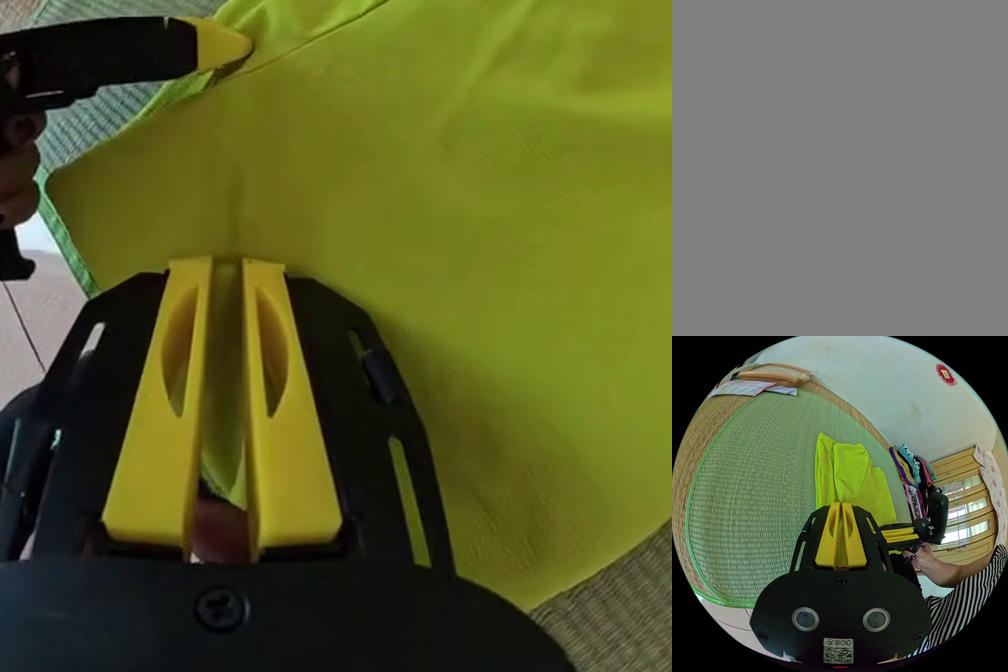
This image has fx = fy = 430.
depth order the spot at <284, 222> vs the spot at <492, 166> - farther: the spot at <284, 222>
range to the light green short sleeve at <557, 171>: 15.2 cm
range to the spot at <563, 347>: 15.2 cm
